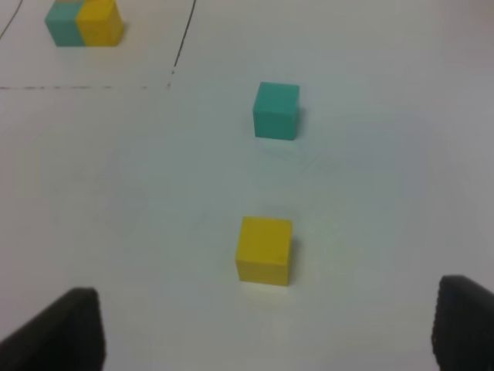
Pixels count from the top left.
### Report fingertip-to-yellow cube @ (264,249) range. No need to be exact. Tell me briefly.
About 20 centimeters.

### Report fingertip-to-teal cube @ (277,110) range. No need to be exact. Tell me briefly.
About 30 centimeters.

